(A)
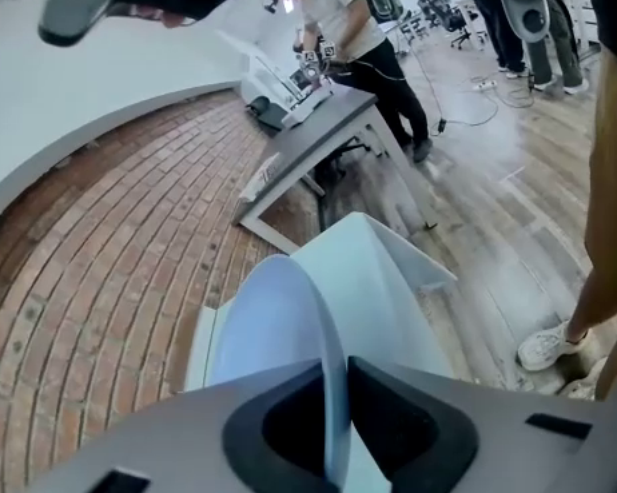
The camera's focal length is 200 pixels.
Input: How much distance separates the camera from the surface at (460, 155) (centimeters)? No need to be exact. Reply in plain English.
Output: 116 cm from the camera.
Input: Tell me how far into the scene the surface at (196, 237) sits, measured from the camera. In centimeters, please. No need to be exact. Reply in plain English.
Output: It's 83 cm away.
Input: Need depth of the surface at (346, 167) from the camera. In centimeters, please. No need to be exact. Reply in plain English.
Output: Its depth is about 231 cm.
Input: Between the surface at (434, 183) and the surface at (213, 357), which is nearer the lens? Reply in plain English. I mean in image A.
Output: Closer: the surface at (213, 357)
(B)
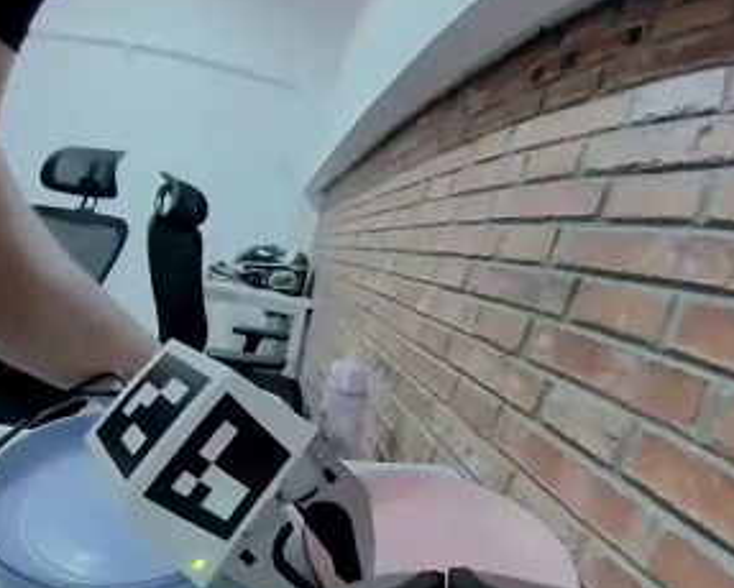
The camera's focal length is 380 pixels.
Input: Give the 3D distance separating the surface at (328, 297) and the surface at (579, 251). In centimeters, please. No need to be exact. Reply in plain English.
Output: 148 cm
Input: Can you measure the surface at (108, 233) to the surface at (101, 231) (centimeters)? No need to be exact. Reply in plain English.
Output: Estimated: 4 cm.
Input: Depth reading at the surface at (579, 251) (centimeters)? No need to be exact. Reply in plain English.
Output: I'd estimate 41 cm.
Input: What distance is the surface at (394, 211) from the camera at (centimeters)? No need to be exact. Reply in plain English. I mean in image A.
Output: 137 cm from the camera.
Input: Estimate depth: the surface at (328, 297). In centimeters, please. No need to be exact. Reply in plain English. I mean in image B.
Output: The depth is 183 cm.
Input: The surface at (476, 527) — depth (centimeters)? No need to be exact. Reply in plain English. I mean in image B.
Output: Approximately 35 cm.
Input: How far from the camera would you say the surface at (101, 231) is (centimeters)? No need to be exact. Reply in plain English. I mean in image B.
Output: Looks like 126 cm.
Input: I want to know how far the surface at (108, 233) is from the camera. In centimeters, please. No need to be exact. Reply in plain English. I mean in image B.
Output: The depth is 126 cm.
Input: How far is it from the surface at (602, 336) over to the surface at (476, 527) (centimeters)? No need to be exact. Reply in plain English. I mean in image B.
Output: Around 25 cm.
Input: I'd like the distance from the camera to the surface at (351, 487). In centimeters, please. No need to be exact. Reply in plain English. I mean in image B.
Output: 23 cm from the camera.
